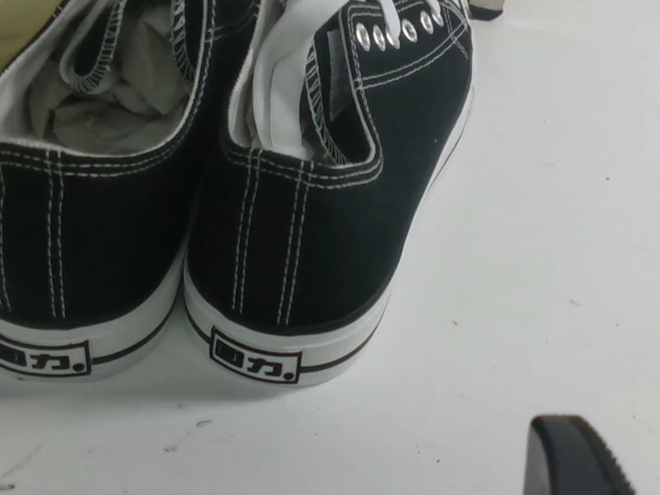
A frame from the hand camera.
- the surface at <263, 437> distance from lens: 24.6 centimetres
- camera depth of the surface at <591, 17>: 46.2 centimetres
- nearer the camera, the surface at <362, 357> or the surface at <64, 294>: the surface at <64, 294>
- depth order the surface at <481, 67> vs the surface at <509, 181> - farther: the surface at <481, 67>
- the surface at <26, 26> depth (from camera): 36.0 centimetres
- 3D dist the surface at <481, 67> to the surface at <591, 17>: 9.2 centimetres
- the surface at <362, 357> → the surface at <64, 294> length: 9.9 centimetres
